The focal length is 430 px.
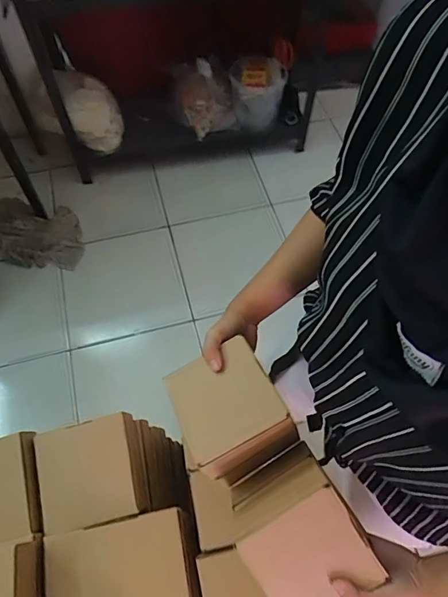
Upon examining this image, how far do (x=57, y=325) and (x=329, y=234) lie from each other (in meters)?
1.44

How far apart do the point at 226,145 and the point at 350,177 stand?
1.55m

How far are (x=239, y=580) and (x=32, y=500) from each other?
34.7 cm

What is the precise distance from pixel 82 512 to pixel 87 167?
1336 mm

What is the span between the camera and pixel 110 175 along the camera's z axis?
5.691ft

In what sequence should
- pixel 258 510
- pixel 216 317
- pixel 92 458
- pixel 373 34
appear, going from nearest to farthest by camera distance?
1. pixel 258 510
2. pixel 92 458
3. pixel 216 317
4. pixel 373 34

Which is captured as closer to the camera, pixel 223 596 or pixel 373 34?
pixel 223 596

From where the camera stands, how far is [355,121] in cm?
28.6

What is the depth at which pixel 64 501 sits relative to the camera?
689mm

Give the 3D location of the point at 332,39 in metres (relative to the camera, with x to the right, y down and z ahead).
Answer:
(0.448, -1.073, 1.766)

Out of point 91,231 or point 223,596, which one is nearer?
point 223,596

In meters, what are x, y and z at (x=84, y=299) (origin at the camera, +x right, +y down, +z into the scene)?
(-0.521, 0.005, 1.589)

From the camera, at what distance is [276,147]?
5.935 feet

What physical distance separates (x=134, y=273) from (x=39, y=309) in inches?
14.47

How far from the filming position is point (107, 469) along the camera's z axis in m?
0.71

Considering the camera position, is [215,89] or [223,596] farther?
[215,89]

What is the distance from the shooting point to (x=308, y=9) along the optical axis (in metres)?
1.61

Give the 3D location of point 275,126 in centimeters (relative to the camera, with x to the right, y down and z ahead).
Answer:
(21.4, -70.8, 175.7)

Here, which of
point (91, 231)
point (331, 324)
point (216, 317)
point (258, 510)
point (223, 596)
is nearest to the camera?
point (331, 324)

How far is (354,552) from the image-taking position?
1.430 ft

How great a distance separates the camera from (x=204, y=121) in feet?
5.59

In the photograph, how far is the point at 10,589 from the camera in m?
0.59

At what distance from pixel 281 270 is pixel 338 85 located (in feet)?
5.48
